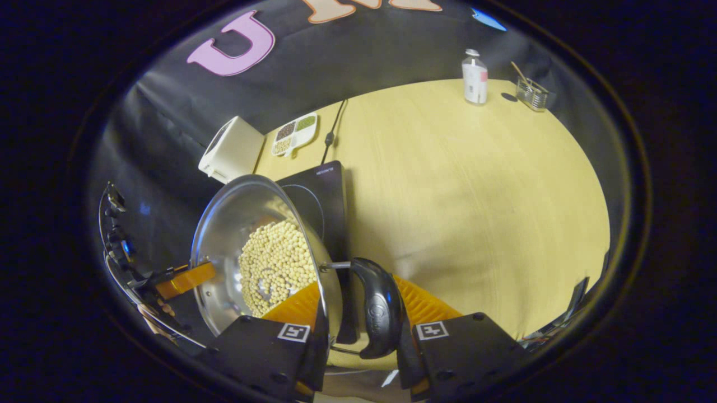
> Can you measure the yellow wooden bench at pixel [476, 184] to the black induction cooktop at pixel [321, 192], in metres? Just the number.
0.263
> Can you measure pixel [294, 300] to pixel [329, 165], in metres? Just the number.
0.263
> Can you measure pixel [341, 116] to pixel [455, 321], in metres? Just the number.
0.535
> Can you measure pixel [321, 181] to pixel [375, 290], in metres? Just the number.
0.245
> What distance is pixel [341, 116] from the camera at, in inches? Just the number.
17.8
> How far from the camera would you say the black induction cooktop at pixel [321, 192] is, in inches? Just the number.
11.6
